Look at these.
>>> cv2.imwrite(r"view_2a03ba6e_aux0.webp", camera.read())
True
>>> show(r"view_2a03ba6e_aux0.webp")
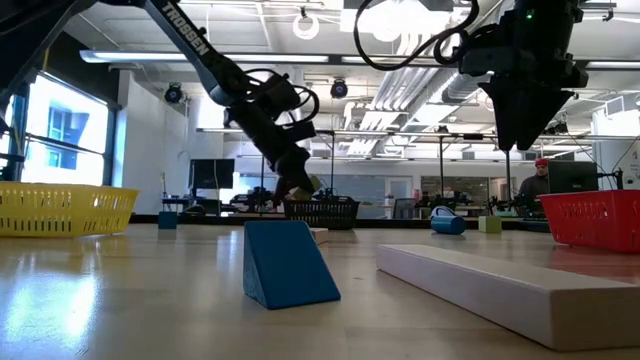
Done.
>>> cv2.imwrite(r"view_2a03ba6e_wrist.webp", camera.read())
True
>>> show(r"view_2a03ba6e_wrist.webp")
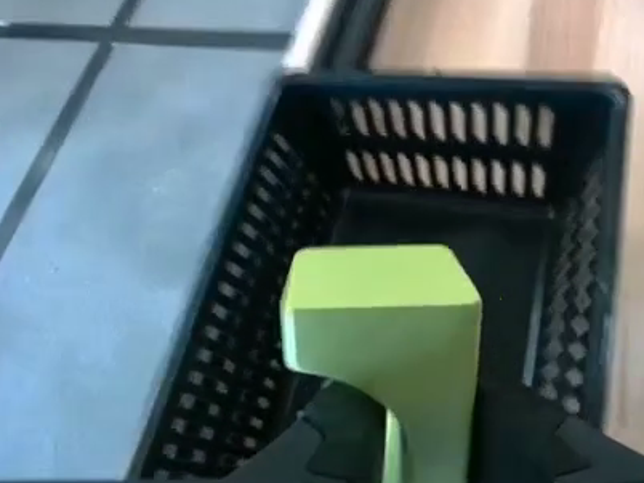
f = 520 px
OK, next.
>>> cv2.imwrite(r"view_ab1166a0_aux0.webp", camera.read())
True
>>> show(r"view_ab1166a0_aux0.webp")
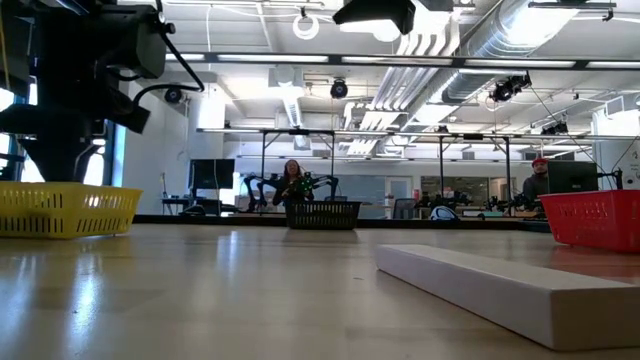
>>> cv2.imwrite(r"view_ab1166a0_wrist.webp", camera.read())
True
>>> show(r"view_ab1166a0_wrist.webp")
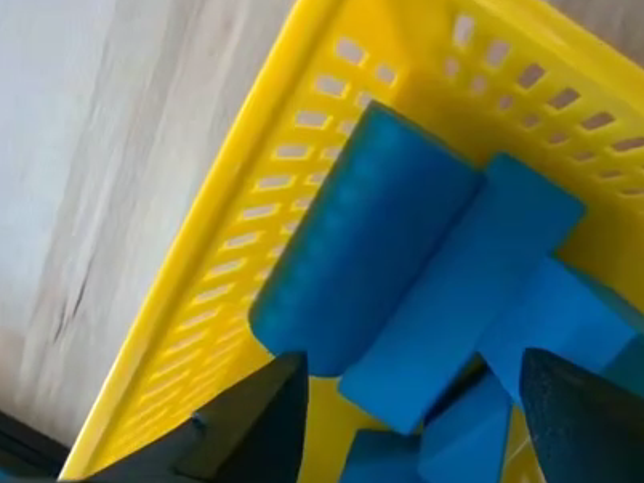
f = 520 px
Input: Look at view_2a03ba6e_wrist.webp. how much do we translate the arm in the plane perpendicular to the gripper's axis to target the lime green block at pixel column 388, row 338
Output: 0.8 cm left, 2.2 cm up
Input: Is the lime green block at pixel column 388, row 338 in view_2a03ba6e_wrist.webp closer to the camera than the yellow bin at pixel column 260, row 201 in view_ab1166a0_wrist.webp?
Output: yes
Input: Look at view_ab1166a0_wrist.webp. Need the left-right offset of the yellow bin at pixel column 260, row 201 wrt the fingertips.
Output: 3.3 cm left
